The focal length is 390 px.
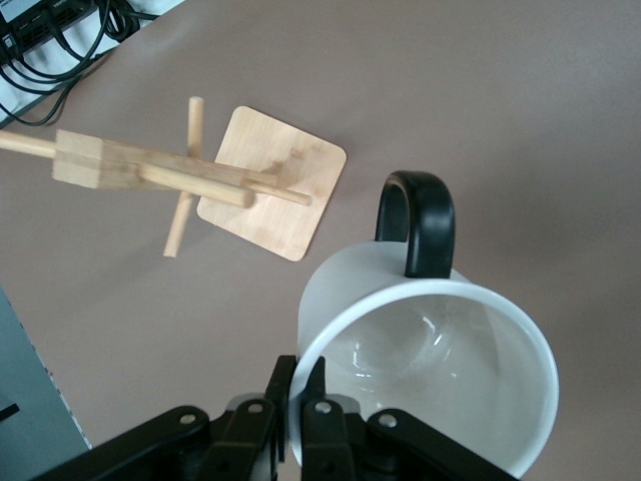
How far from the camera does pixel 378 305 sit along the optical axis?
0.131 metres

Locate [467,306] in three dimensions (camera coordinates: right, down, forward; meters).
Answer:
(0.069, 0.030, 0.186)

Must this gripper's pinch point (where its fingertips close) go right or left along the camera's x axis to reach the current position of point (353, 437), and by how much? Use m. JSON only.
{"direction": "right", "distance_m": 0.019}

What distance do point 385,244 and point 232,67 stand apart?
1.388ft

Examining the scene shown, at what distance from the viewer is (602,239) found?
0.469m

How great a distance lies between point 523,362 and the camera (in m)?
0.154

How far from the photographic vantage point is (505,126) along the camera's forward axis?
46.9 centimetres

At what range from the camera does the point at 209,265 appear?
54.5 centimetres

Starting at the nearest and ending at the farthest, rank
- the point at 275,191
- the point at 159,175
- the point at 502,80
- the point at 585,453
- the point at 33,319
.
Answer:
the point at 159,175 → the point at 275,191 → the point at 502,80 → the point at 585,453 → the point at 33,319

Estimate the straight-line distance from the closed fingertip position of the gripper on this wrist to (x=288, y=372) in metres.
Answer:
0.023

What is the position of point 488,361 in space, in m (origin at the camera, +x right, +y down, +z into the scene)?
(0.075, 0.053, 0.176)

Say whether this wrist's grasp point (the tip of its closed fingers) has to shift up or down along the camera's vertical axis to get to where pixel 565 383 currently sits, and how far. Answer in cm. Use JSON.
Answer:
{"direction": "down", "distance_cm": 11.6}

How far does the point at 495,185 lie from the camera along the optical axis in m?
0.479

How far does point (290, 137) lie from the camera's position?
49.7 cm

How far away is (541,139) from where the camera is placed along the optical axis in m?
0.465

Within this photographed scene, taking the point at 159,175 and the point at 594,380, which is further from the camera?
the point at 594,380

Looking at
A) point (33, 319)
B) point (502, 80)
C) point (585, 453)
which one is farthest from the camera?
point (33, 319)

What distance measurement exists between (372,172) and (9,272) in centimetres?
57.1

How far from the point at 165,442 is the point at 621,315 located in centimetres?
55.6

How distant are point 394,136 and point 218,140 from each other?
232 mm

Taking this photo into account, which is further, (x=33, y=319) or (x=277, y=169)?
(x=33, y=319)

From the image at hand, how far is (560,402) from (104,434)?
666 mm

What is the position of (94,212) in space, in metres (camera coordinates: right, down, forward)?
(-0.333, -0.046, 0.561)

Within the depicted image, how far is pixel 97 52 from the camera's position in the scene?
532mm

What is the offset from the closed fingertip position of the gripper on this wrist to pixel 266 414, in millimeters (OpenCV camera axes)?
(-7, -12, -49)

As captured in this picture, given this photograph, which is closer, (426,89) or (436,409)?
(436,409)

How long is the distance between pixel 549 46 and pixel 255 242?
0.429 metres
